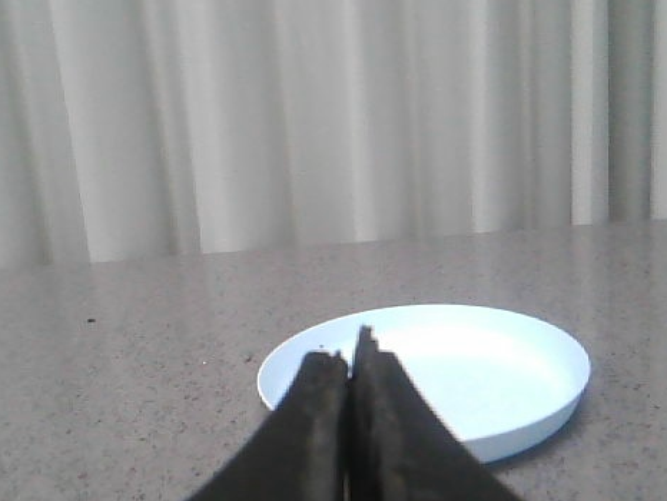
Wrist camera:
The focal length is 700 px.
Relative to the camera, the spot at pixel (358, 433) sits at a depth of 10.6cm.
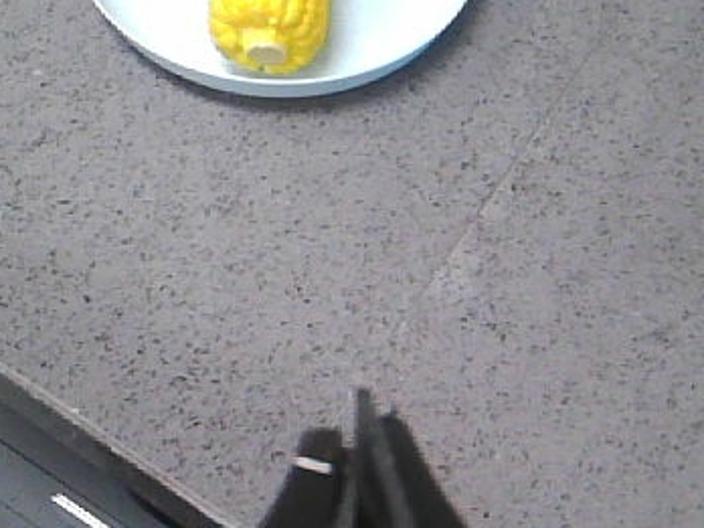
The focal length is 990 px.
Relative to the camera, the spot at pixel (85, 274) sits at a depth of 37.3cm.
